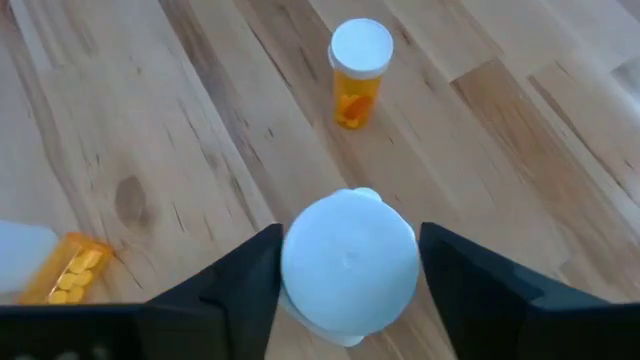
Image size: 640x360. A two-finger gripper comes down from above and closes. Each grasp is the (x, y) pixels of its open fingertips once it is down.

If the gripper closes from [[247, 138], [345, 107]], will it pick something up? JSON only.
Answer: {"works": false, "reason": "finger_hits_object"}

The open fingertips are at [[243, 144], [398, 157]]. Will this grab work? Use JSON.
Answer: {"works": false, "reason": "misses"}

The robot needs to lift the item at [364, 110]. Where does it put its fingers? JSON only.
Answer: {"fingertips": [[307, 76], [402, 91]]}

